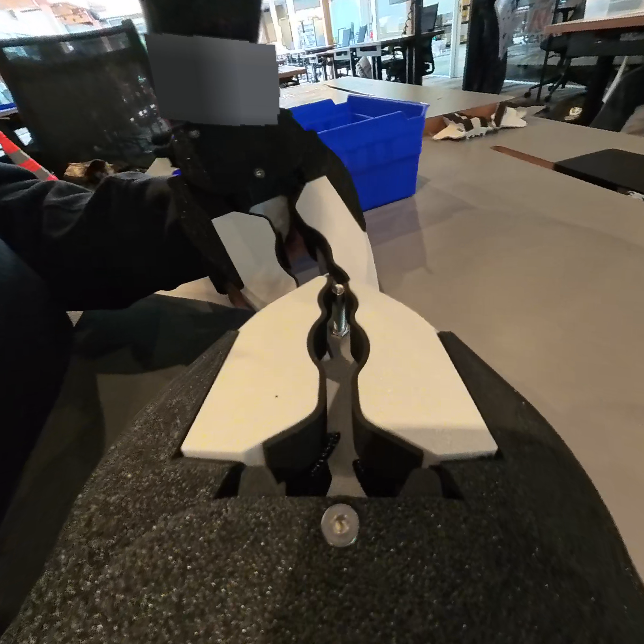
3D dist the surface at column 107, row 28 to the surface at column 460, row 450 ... 1.636 m
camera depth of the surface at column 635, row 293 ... 0.218 m
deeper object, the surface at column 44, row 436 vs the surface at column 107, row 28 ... the surface at column 107, row 28
